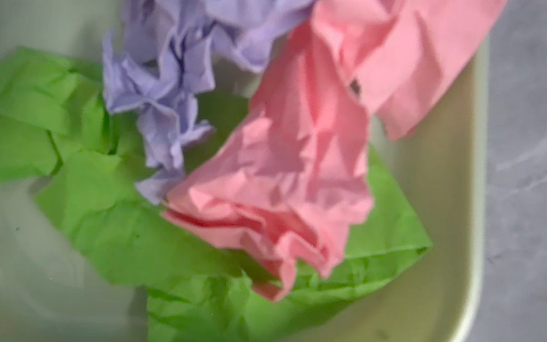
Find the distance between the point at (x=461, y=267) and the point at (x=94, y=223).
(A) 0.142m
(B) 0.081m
(B) 0.081m

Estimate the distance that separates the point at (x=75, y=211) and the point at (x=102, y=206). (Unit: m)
0.007m

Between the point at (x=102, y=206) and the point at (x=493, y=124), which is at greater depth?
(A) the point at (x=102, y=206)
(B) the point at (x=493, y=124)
(B) the point at (x=493, y=124)

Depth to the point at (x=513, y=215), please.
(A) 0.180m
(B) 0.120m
(B) 0.120m

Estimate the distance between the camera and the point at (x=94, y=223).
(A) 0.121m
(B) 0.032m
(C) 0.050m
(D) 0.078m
(D) 0.078m

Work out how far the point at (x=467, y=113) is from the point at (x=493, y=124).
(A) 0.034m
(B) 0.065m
(A) 0.034m

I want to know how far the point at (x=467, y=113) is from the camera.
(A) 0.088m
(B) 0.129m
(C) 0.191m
(A) 0.088m

